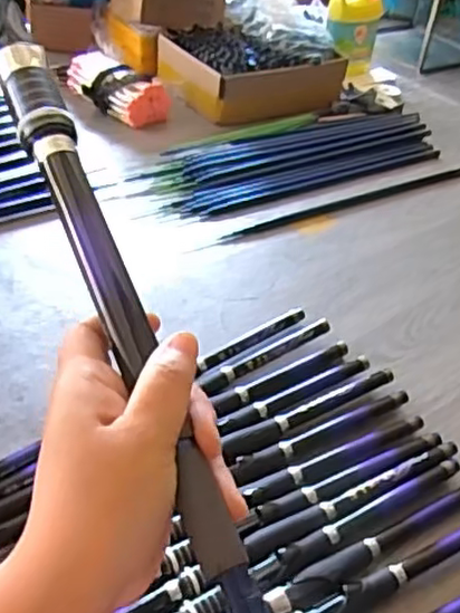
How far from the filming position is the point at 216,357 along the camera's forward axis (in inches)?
35.45

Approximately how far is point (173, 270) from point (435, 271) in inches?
16.26

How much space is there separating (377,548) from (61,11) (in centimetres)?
143.8

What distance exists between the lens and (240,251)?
1121 mm

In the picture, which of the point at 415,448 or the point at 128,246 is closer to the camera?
the point at 415,448

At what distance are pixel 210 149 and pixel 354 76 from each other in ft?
1.855

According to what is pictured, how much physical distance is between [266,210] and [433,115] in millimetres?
582

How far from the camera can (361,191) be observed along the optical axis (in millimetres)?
1361

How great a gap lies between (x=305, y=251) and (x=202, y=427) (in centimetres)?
87.3

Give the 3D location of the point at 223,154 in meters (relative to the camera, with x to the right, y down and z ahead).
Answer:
(-0.011, -0.283, 1.332)

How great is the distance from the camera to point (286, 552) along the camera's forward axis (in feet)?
2.223

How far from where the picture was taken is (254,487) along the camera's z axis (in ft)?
2.453

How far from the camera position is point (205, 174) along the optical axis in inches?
49.98

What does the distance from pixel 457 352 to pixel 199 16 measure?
1081 mm

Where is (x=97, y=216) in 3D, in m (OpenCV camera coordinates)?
(-0.062, -0.043, 0.340)

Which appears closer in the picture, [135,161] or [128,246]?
[128,246]

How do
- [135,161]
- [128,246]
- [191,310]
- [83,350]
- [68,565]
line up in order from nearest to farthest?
[68,565] < [83,350] < [191,310] < [128,246] < [135,161]

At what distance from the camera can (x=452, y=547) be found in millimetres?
716

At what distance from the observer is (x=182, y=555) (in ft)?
2.188

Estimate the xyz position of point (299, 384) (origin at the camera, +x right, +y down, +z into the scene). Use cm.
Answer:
(8.5, 9.6, 86.8)

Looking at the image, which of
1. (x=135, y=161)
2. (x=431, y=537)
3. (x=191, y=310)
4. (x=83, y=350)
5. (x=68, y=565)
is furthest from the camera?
(x=135, y=161)

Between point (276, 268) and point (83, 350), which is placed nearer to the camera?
point (83, 350)

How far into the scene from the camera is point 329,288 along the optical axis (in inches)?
41.65
